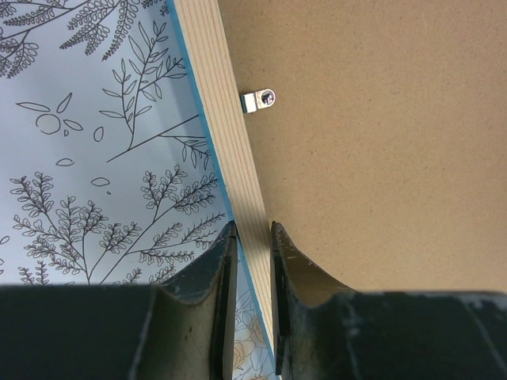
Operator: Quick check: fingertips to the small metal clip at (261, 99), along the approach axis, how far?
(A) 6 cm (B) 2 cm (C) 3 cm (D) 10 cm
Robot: C
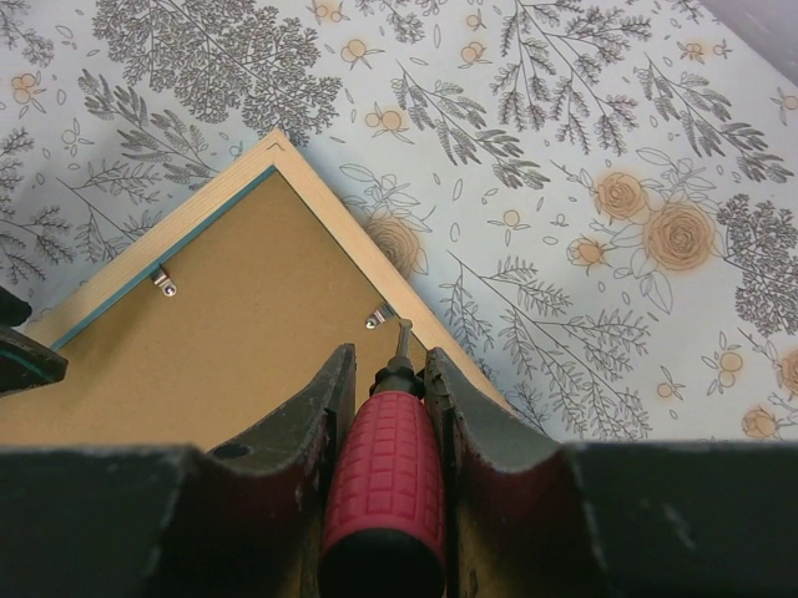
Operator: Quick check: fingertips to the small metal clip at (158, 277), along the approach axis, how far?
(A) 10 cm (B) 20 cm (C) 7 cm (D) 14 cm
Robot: A
